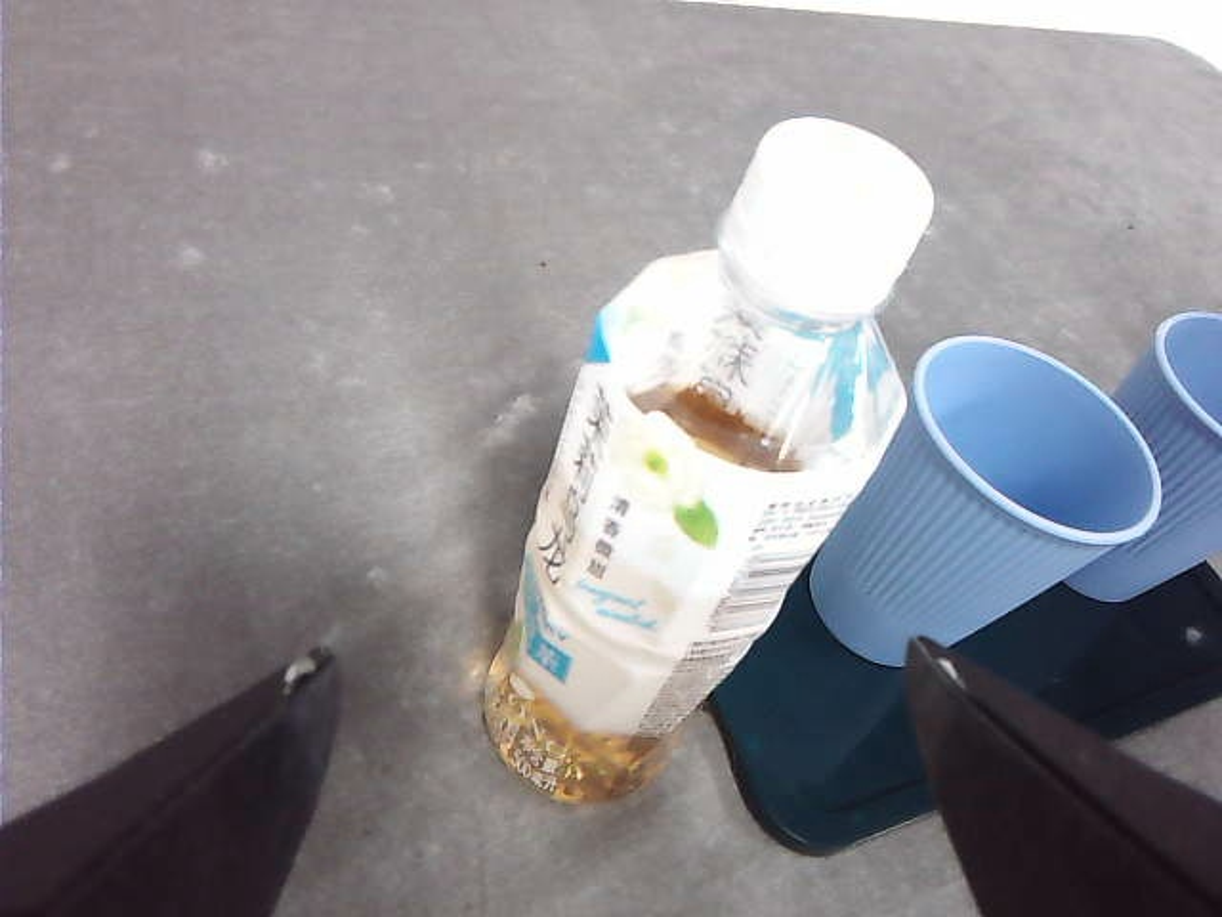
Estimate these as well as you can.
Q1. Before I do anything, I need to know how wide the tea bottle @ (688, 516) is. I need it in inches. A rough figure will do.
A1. It's about 2 inches across.

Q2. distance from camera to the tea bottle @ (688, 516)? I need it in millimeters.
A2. Roughly 162 millimeters.

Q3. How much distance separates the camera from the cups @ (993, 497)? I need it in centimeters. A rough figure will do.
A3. Around 25 centimeters.

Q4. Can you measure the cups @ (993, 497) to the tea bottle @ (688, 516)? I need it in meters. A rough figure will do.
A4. It's about 0.13 meters.

